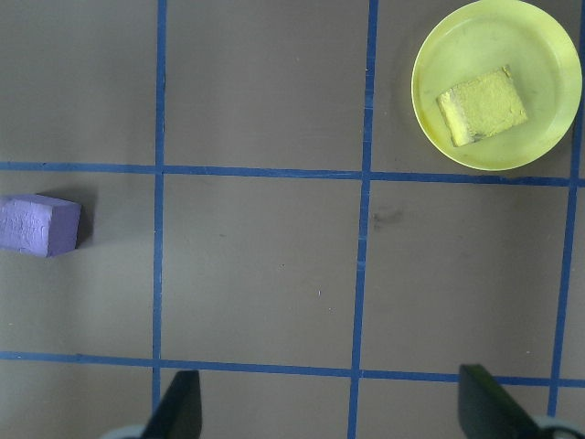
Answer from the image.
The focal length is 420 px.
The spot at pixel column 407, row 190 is 0 inches above the table.
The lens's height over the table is 19 inches.
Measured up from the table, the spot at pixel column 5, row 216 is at 2 inches.
